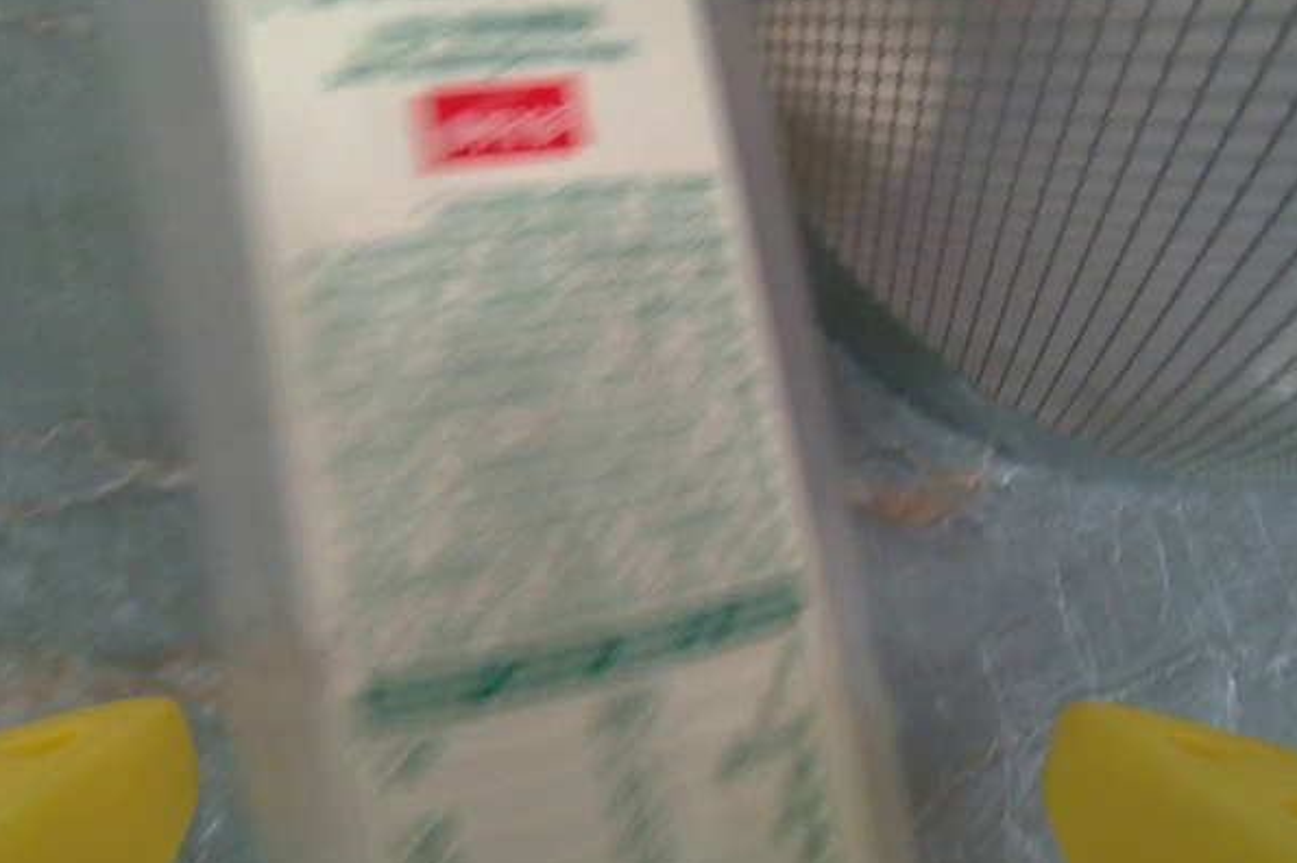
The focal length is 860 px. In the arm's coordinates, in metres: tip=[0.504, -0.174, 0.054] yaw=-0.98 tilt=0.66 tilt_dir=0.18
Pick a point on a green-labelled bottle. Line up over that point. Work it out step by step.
Green-labelled bottle: pixel (530, 511)
Where the gripper would land: (617, 742)
Gap right in the picture: about -0.015 m
Gap up in the picture: about 0.024 m
Picture right, in the arm's axes = (cos(yaw), sin(yaw)) = (cos(-0.98), sin(-0.98)) = (0.557, -0.830)
Picture up, in the arm's axes = (-sin(yaw), cos(yaw)) = (0.830, 0.557)
Move = gap right * picture right + gap up * picture up = -0.015 * (0.557, -0.830) + 0.024 * (0.830, 0.557) = (0.012, 0.026) m
New position = tip + move = (0.504, -0.174) + (0.012, 0.026) = (0.516, -0.148) m
Length of the move = sqrt(0.012^2 + 0.026^2) = 0.029 m
Already lined up (within 0.02 m)? 0.029 >= 0.02, so no
